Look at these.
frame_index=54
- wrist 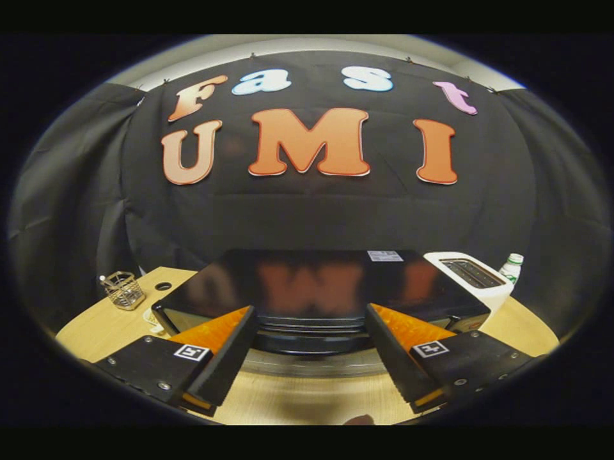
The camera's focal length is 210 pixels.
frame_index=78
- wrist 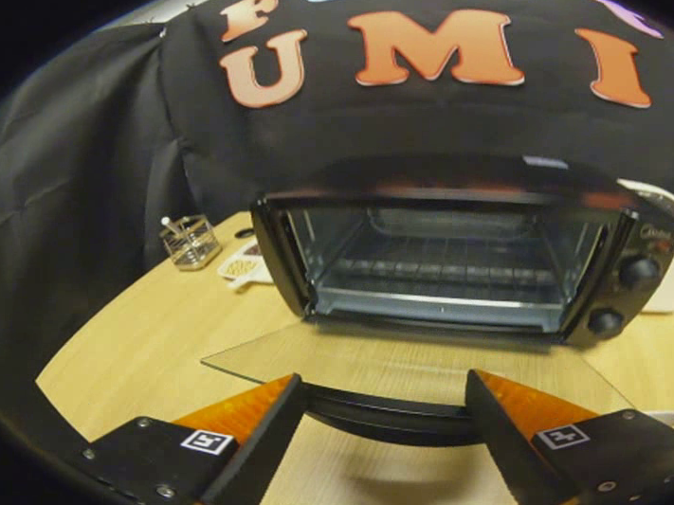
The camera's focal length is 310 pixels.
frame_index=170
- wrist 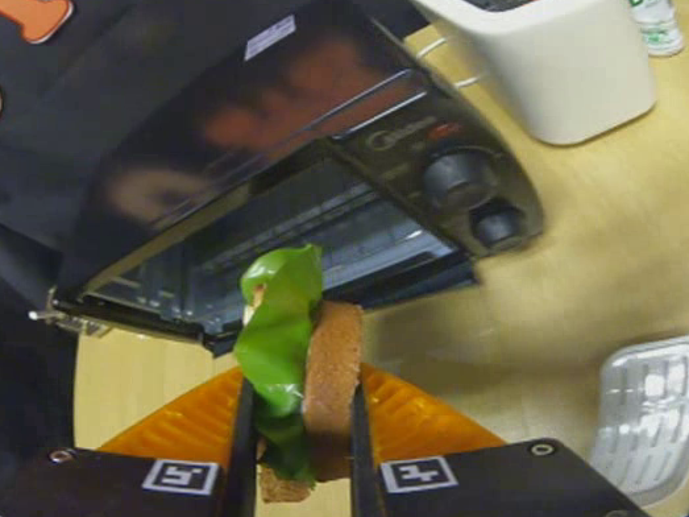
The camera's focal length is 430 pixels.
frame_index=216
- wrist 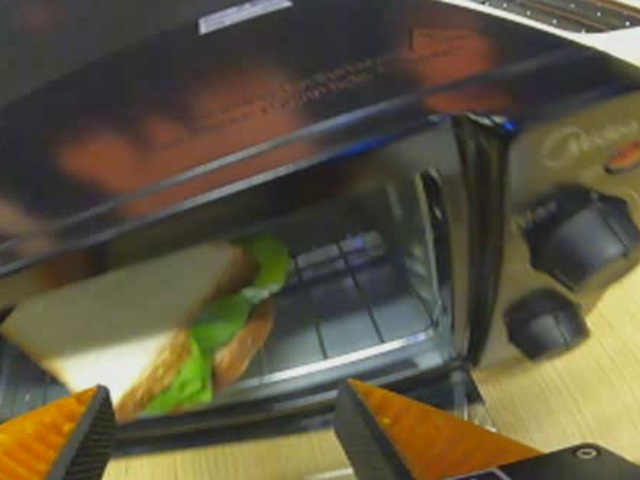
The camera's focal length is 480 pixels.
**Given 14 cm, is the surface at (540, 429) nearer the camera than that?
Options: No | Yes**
No

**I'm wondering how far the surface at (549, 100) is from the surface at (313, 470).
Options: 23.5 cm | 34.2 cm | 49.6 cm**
23.5 cm

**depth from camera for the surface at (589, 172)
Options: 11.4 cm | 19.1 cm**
11.4 cm

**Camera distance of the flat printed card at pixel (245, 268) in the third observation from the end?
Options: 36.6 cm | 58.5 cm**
58.5 cm

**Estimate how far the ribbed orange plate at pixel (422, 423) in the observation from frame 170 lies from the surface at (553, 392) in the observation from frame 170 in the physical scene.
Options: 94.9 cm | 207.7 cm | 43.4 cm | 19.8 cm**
19.8 cm

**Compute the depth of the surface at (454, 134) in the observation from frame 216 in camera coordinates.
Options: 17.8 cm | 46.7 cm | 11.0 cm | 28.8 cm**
11.0 cm

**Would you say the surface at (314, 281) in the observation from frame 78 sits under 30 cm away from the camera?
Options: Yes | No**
No

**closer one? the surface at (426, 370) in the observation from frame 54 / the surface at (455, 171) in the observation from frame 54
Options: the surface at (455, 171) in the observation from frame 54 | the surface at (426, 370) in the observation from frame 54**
the surface at (426, 370) in the observation from frame 54

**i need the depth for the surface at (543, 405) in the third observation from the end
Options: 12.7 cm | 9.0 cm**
9.0 cm

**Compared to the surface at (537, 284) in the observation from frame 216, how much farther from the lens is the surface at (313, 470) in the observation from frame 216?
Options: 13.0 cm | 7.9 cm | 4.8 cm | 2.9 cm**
7.9 cm

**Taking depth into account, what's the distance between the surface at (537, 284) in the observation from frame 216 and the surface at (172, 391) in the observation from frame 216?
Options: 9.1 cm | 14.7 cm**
14.7 cm

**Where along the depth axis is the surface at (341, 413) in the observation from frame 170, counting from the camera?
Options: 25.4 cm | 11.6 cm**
11.6 cm

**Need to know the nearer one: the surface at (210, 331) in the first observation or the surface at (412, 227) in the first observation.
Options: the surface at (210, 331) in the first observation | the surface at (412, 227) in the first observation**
the surface at (210, 331) in the first observation

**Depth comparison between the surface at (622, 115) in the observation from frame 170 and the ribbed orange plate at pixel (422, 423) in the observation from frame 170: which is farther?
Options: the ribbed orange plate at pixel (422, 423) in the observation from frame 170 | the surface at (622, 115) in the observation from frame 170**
the surface at (622, 115) in the observation from frame 170

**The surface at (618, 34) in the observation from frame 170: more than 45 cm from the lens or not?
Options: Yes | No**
No

